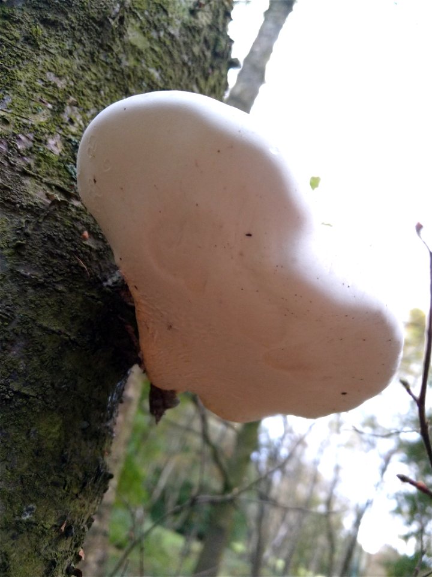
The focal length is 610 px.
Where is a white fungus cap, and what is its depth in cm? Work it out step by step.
Location: (229, 264)
Edge pixels: (111, 106), (337, 411)
Size in pixels = √((337 - 111)² + (411 - 106)²) = 380 px
Physical size ≈ 15.0 cm
Depth = focal length × physical size / size in pixels = 610 × 15.0 / 380 = 24.1 cm
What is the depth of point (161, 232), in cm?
24.4
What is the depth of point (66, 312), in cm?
25.7
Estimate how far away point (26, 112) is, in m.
0.27
